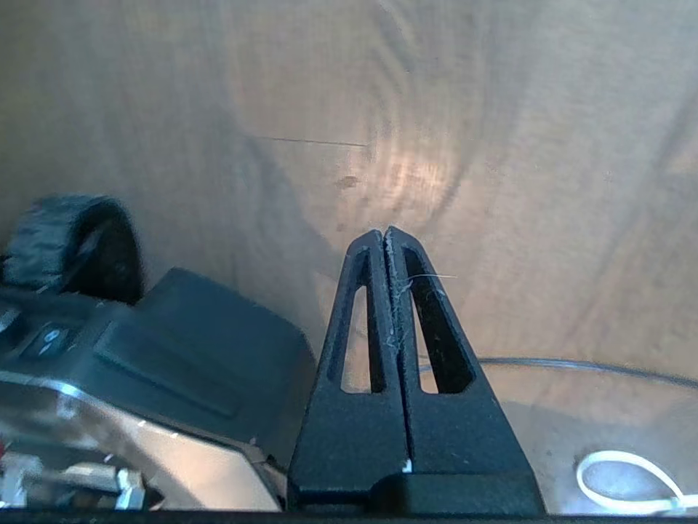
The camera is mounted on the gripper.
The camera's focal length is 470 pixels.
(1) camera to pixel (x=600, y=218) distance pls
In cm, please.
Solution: 43.1 cm
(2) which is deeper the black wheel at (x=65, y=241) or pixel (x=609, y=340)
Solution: pixel (x=609, y=340)
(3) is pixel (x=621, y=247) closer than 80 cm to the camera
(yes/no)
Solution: yes
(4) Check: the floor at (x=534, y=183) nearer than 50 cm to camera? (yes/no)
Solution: yes
